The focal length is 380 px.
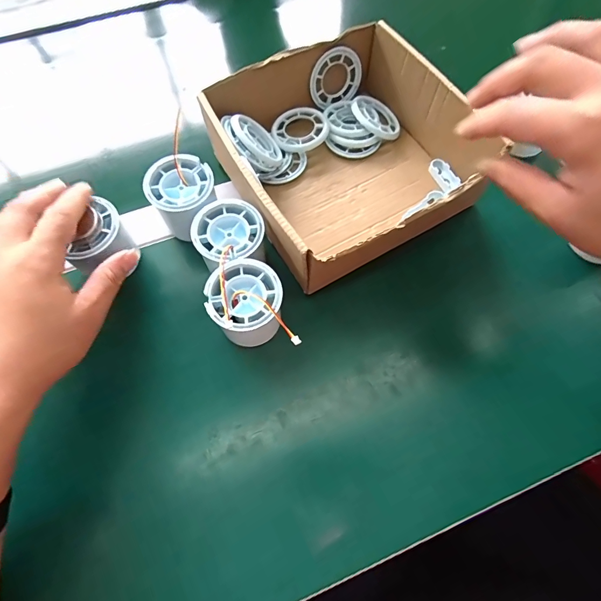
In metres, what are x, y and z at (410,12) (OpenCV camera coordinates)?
(0.250, -0.652, 0.867)

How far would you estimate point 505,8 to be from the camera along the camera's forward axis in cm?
76.4

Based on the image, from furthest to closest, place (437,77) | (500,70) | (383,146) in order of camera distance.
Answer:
(383,146), (437,77), (500,70)

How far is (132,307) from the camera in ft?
1.068

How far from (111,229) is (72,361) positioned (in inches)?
4.24

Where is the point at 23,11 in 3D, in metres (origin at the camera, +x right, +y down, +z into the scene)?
(-0.349, -0.364, 0.482)

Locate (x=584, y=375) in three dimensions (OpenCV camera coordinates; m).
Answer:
(0.246, 0.065, 0.331)

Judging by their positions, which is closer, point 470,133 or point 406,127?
point 470,133

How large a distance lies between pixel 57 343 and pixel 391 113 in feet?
1.198

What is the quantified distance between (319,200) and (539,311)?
0.731 ft

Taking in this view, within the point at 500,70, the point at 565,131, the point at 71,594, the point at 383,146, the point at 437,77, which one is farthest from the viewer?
the point at 383,146

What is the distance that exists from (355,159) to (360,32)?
0.121 m

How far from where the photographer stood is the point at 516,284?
0.346m

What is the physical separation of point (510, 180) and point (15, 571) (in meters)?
0.386

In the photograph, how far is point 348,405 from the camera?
29.8cm

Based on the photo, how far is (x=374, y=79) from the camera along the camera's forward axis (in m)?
0.399

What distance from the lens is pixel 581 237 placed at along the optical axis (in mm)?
198

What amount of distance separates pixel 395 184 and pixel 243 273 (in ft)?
0.599

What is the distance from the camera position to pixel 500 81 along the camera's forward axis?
21.9 cm

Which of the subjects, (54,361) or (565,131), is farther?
(54,361)

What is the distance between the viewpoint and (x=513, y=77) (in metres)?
0.211

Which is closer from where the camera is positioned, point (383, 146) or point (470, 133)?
point (470, 133)

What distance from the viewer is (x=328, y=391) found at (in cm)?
30.1
